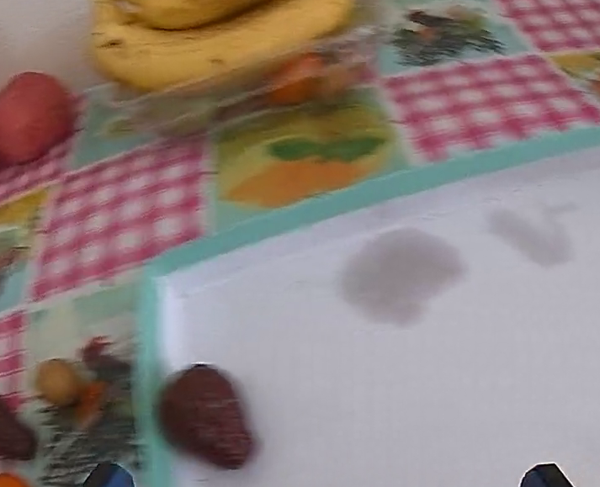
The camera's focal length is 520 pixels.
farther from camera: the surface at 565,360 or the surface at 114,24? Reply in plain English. Of the surface at 565,360 and the surface at 114,24, the one sitting further away is the surface at 114,24.
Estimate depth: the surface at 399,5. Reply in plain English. The depth of the surface at 399,5 is 40cm.
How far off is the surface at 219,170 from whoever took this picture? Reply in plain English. The range from the camera to the surface at 219,170 is 31cm.
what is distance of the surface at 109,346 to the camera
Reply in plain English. The surface at 109,346 appears at a camera distance of 26cm.
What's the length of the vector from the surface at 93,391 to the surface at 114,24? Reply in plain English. As the crow flies, the surface at 93,391 to the surface at 114,24 is 23cm.
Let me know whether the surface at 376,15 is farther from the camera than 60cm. No
